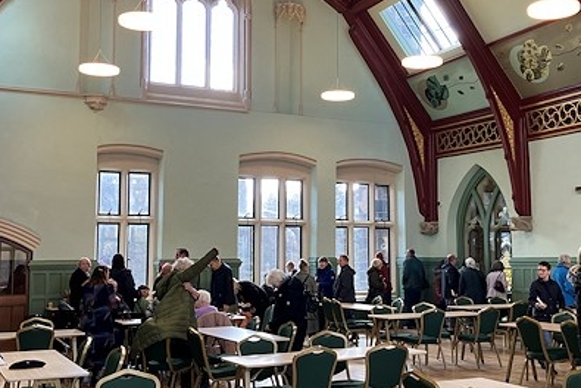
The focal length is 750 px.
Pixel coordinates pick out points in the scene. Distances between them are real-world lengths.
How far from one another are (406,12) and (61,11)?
6.31 meters

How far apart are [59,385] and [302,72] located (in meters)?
10.3

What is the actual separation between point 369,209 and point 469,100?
3289mm

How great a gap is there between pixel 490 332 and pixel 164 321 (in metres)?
4.76

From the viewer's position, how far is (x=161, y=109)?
13.8m

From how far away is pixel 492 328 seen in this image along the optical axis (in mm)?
10026

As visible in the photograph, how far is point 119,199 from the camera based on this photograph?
546 inches

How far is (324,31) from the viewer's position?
1535 cm

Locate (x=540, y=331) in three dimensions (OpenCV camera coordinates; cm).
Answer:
(277, 152, 823)

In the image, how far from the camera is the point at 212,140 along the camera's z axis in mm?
14200

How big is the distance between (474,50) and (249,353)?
8.08 m

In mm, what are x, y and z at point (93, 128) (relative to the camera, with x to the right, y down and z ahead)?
(-3407, -1137, 13173)

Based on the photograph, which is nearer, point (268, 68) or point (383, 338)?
point (383, 338)

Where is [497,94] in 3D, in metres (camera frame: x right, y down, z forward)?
(3.73, -1.79, 13.33)

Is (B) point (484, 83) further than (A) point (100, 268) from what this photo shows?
Yes

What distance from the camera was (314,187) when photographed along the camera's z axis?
1525cm

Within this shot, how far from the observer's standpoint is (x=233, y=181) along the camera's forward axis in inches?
563

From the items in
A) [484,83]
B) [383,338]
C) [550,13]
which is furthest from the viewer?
[484,83]

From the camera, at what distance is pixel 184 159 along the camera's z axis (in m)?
13.9

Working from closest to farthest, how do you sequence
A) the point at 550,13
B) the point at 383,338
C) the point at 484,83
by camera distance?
the point at 550,13
the point at 383,338
the point at 484,83

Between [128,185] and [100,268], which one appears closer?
[100,268]

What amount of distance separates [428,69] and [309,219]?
12.6 ft

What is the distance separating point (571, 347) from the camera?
7.82 meters
